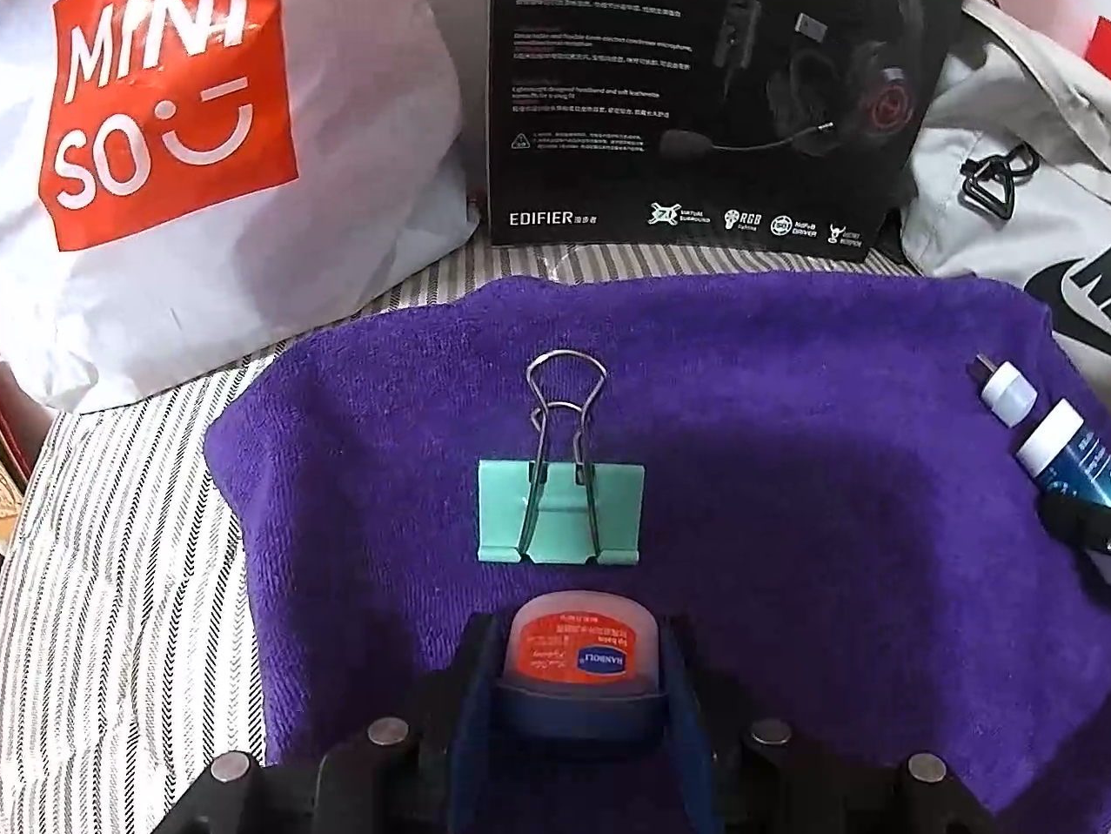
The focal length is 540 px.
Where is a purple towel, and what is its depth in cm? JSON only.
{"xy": [853, 548], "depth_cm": 14.7}
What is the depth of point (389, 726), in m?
0.076
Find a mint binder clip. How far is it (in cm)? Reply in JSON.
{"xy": [544, 508], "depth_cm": 13.0}
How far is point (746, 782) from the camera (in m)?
0.067
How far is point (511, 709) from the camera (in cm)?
10.0
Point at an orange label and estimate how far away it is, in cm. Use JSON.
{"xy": [558, 646], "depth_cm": 10.5}
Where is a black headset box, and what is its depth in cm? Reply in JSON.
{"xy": [723, 64], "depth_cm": 15.9}
